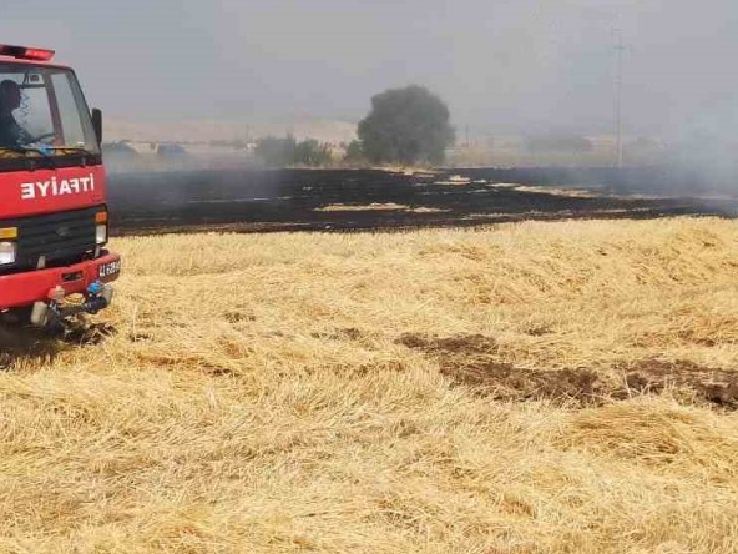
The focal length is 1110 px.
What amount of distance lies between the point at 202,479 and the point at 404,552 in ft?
5.83

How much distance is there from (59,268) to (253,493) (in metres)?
3.91

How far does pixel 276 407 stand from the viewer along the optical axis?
863 cm

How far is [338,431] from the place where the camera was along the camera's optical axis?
8.13 m

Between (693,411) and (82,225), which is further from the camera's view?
(82,225)

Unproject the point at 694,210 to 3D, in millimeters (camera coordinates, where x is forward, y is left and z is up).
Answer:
(35307, -10078, 2085)

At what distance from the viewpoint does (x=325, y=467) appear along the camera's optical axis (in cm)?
714

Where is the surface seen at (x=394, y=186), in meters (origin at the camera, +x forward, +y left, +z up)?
(49.75, -1.11, 4.03)

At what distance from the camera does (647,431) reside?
7.83m

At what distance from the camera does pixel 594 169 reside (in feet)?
240

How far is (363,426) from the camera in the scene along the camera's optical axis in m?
8.30

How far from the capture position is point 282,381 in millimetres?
9229

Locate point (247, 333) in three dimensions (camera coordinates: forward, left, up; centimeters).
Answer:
(1072, 118, -55)

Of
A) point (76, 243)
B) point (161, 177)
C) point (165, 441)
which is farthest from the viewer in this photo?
point (161, 177)

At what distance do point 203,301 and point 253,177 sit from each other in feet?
152

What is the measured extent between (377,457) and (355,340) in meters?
4.21

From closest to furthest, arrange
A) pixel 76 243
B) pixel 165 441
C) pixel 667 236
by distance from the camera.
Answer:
1. pixel 165 441
2. pixel 76 243
3. pixel 667 236

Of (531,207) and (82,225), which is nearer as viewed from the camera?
(82,225)

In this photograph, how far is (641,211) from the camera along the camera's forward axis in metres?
34.4

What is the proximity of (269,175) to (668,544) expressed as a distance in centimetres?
5744

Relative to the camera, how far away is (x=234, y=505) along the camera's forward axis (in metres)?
6.11

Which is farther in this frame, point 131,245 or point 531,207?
point 531,207

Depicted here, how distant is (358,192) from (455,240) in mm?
27479
